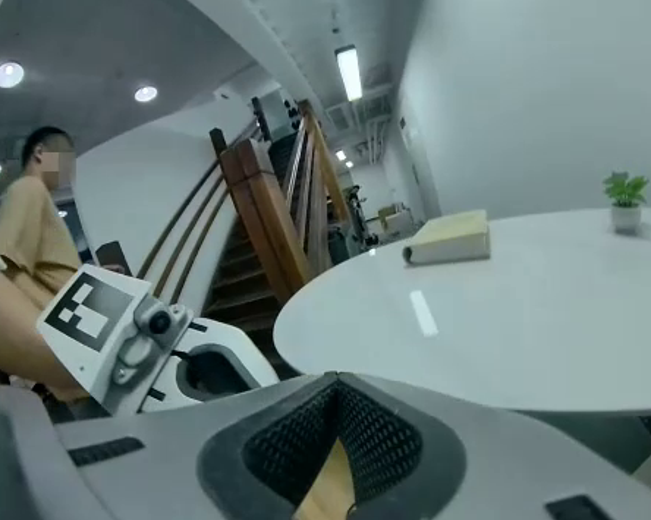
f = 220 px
Distance between the wooden staircase located at 283,207 and pixel 273,320 please
Answer in metres. -> About 1.03 m, straight-line.
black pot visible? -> No
